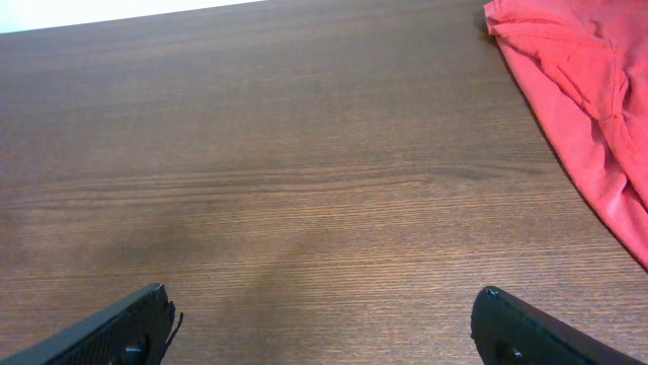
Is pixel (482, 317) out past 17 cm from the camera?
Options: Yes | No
No
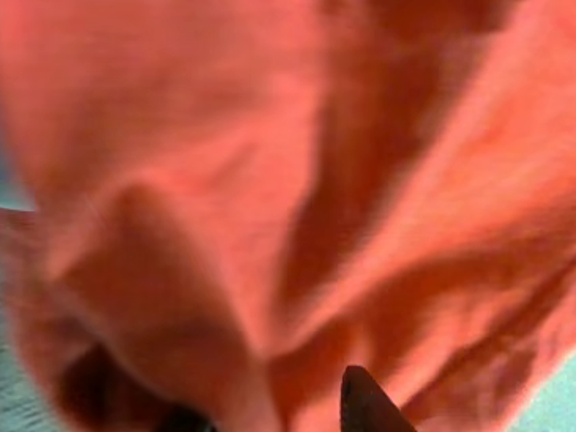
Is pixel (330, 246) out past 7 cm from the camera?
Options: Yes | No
Yes
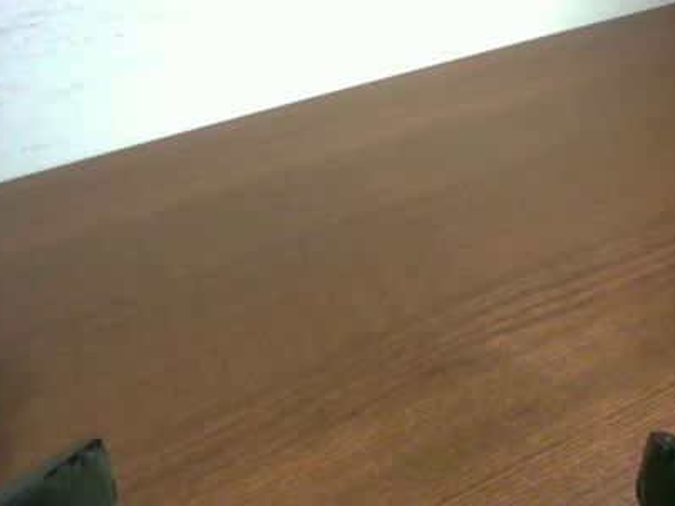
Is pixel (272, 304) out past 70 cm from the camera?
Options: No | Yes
No
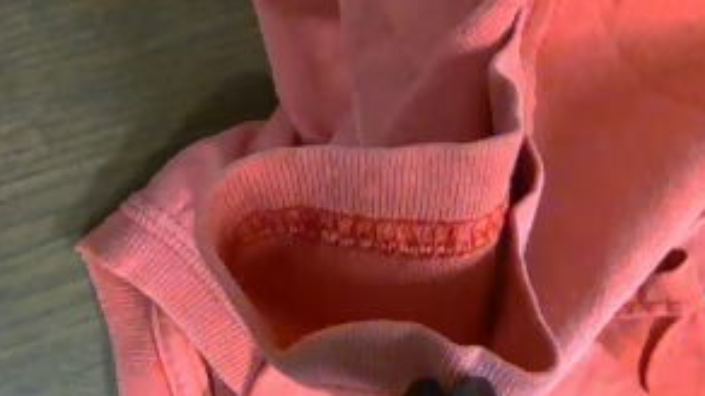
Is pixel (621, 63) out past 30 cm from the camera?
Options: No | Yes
No
